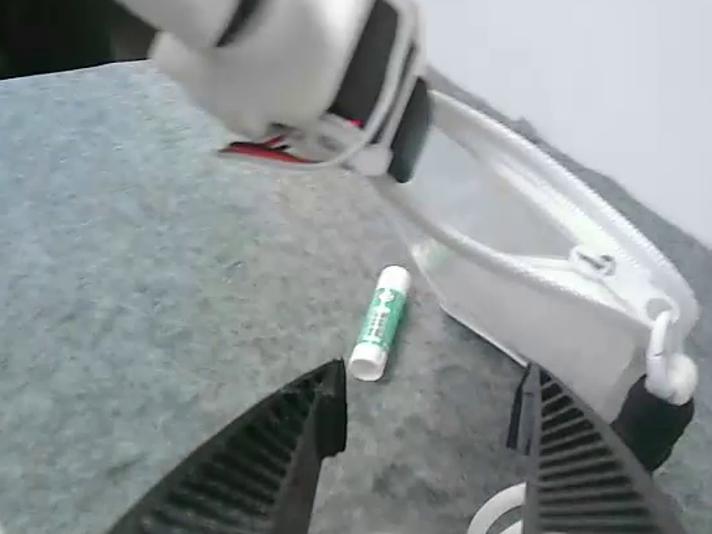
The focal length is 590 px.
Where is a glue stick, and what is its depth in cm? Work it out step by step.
Pixel: (381, 320)
Edges: (364, 317), (397, 329)
Size in pixels = √((397 − 364)² + (329 − 317)²) = 35 px
Real size ≈ 2.2 cm
Distance = focal length × real size / size in pixels = 590 × 2.2 / 35 = 37.1 cm
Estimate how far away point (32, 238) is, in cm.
39.6
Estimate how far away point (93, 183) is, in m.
0.445
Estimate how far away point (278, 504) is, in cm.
8.8
